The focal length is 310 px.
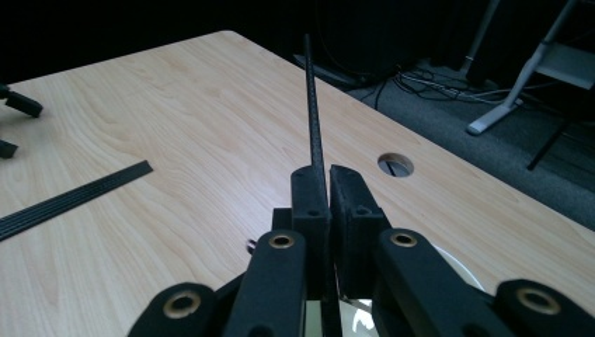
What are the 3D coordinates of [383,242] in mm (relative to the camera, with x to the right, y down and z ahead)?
(19, 17, 68)

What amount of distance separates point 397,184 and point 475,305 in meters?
0.358

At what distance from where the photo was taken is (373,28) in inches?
62.05

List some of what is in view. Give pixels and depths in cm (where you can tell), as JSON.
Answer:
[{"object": "rod", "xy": [313, 106]}, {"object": "wooden table", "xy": [174, 141], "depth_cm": 43.6}]

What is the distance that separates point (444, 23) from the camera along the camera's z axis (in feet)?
6.345

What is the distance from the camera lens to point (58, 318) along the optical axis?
0.262 meters

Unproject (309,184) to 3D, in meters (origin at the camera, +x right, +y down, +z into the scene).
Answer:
(0.004, 0.005, 0.089)

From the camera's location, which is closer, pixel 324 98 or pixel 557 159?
pixel 324 98

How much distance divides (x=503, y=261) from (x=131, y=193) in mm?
425

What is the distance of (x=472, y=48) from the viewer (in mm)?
1944

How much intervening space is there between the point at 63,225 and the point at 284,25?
146.8 cm

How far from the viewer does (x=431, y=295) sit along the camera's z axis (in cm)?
5.3

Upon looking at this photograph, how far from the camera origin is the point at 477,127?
60.85 inches

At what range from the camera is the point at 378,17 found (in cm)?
153.9

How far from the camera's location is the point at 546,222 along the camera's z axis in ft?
1.184

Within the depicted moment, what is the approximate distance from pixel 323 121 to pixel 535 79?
1854 mm

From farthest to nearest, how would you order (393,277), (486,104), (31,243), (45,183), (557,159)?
(486,104), (557,159), (45,183), (31,243), (393,277)

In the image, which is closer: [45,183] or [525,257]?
[525,257]
